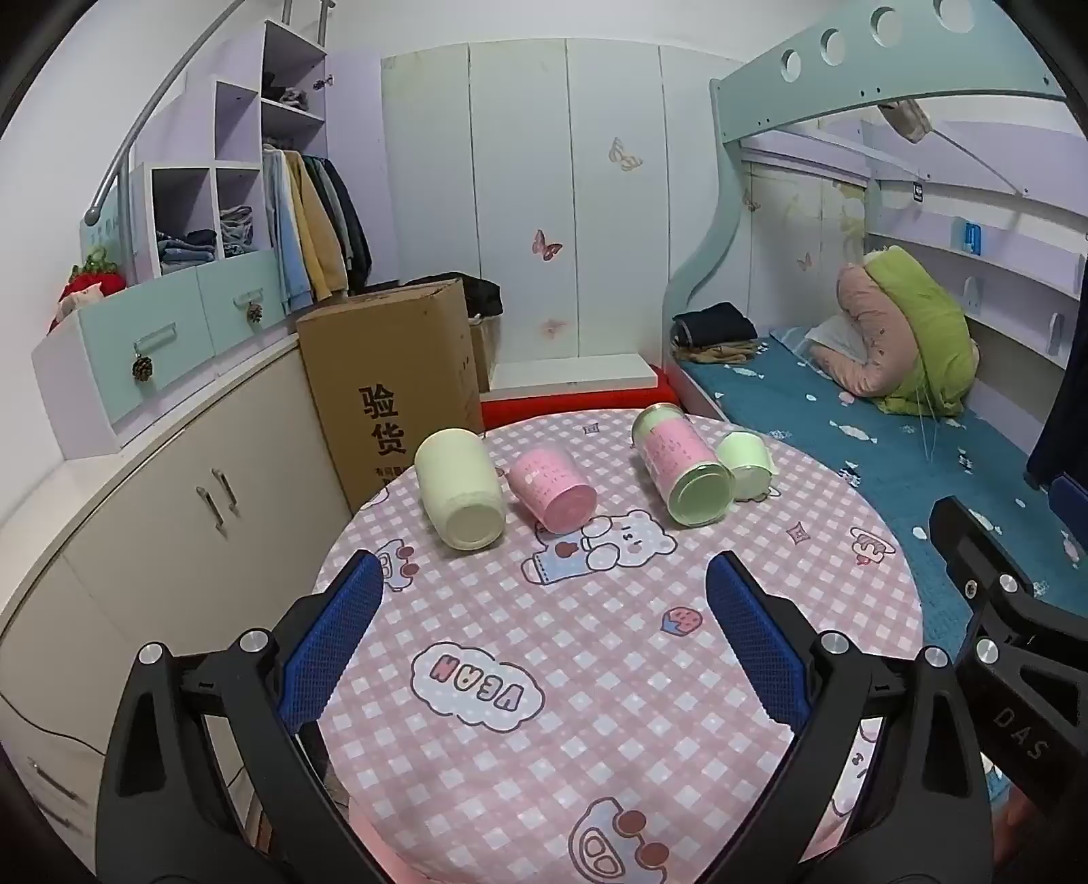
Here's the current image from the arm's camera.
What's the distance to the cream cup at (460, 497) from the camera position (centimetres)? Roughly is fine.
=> 34
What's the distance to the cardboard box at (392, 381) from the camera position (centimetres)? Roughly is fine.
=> 108
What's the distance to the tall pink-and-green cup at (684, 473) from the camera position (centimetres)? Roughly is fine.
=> 35
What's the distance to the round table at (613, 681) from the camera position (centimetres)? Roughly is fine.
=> 24
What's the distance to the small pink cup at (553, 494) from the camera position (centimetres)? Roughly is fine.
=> 36
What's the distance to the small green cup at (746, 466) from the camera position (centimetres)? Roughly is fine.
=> 37
